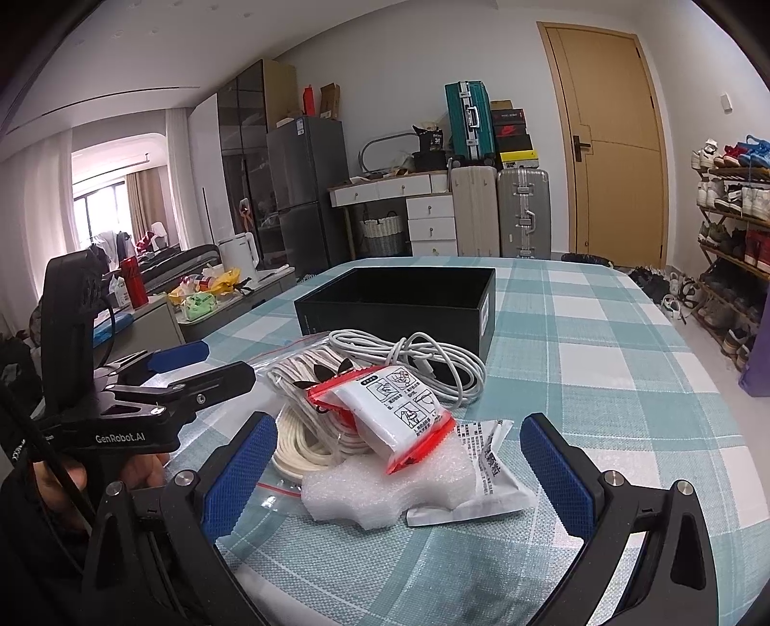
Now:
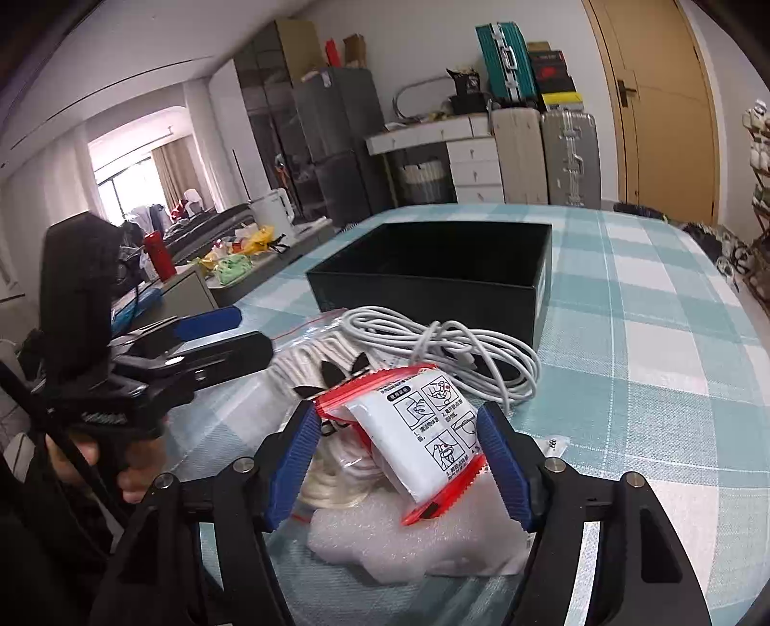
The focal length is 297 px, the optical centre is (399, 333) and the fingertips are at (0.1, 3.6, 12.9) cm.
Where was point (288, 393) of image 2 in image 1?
[287, 387]
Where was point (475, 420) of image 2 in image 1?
[433, 398]
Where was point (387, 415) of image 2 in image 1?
[363, 395]
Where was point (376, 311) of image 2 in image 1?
[354, 333]
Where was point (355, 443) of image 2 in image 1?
[339, 423]
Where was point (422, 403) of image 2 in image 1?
[387, 385]
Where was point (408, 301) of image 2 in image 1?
[381, 325]
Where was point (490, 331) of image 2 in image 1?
[445, 346]
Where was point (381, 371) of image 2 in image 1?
[360, 370]
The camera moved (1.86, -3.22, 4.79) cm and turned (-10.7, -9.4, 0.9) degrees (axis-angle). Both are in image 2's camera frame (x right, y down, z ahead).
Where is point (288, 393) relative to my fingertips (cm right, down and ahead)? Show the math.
In image 1: (287, 387)
Lens distortion: small
With the camera's turn undone = (287, 387) rotated by (10.7, 9.4, -0.9) degrees = (342, 331)
Shift in y = 331 - 393 = -62 px
Pixels from centre = 331 - 333 = -2 px
Depth = (focal length * move down - pixels from centre * move ahead) / shift = (297 * (-3.22) - (-2) * 4.79) / (-62) = (-956.34 - (-9.58)) / (-62) = -946.76 / (-62) = 15.3 cm
Right of the camera: about -6.1 cm
Down from the camera: about 3.3 cm
From the fingertips = (right, down, depth) - fingertips = (-6.1, 3.3, 15.3) - (0.1, 3.6, 12.9) = (-6.2, -0.3, 2.4) cm
Is that point where the fingertips would close? no
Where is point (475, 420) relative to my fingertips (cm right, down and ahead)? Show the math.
In image 1: (433, 398)
Lens distortion: small
With the camera's turn undone = (433, 398) rotated by (10.7, 9.4, -0.9) degrees = (483, 342)
Shift in y = 342 - 420 = -78 px
Pixels from centre = 342 - 333 = 9 px
Depth = (focal length * move down - pixels from centre * move ahead) / shift = (297 * (-3.22) - 9 * 4.79) / (-78) = (-956.34 - 43.11) / (-78) = -999.45 / (-78) = 12.8 cm
Right of the camera: about 3.4 cm
Down from the camera: about 4.0 cm
From the fingertips = (right, down, depth) - fingertips = (3.4, 4.0, 12.8) - (0.1, 3.6, 12.9) = (3.3, 0.4, -0.1) cm
Is that point where the fingertips would close? maybe
